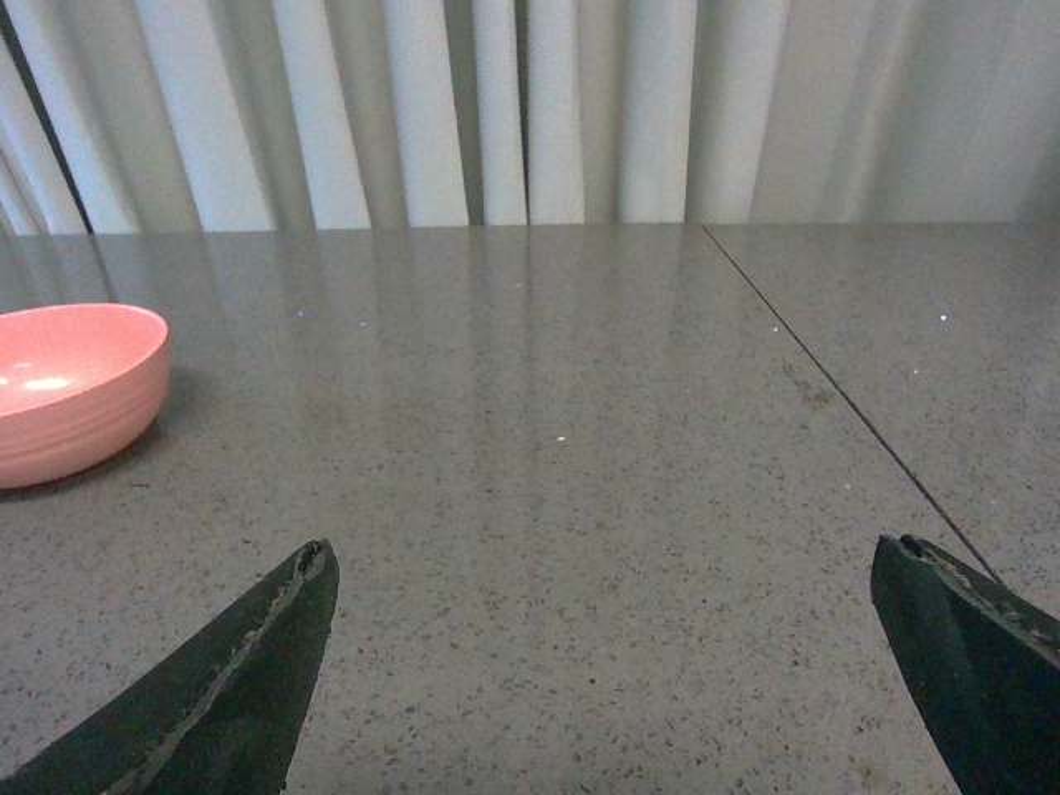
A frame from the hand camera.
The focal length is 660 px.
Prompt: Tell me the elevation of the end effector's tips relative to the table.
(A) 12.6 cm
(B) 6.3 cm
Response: (A)

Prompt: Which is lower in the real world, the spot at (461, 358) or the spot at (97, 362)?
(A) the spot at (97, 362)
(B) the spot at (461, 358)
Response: (B)

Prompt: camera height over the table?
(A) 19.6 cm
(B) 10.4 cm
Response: (A)

